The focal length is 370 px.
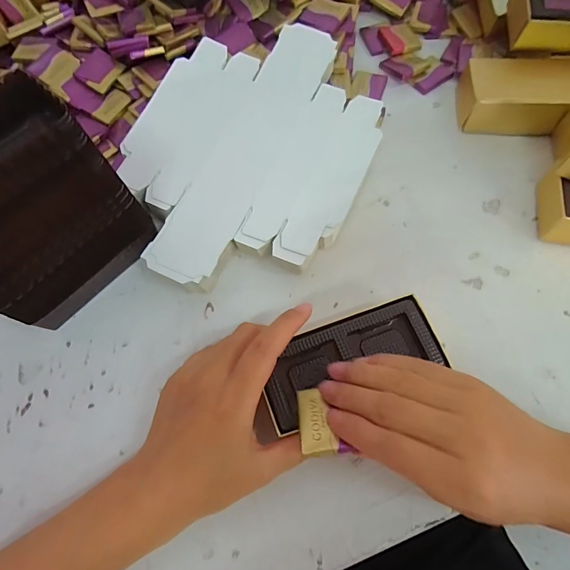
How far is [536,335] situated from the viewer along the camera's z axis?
262 millimetres

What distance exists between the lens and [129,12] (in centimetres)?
36.5

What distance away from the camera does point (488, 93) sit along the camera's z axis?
0.308 meters

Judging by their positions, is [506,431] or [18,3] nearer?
[506,431]

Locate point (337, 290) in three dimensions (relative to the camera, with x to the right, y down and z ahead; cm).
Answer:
(4.0, 0.5, 28.3)

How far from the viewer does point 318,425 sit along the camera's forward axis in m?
0.207

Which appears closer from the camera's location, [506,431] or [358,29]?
[506,431]

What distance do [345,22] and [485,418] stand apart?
0.371 metres

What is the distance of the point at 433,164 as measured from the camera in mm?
323

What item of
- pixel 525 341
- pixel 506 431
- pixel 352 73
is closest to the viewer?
pixel 506 431

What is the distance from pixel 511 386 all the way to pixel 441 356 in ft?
0.216

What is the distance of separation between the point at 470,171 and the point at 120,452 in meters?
0.348

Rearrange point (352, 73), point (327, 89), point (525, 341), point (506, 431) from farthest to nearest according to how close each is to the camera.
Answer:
1. point (352, 73)
2. point (327, 89)
3. point (525, 341)
4. point (506, 431)

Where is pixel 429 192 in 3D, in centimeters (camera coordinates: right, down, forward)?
(12.2, -7.8, 31.2)

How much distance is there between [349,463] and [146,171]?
0.874 feet

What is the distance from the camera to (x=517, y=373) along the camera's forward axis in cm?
25.4

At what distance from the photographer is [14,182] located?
0.187 meters

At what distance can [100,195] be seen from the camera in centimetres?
23.1

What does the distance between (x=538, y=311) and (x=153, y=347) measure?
28.3 cm

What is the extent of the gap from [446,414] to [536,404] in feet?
0.385

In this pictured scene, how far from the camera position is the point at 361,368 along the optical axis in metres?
0.209

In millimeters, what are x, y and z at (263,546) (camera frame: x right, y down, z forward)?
(-13, 158, 223)

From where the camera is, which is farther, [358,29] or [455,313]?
[358,29]
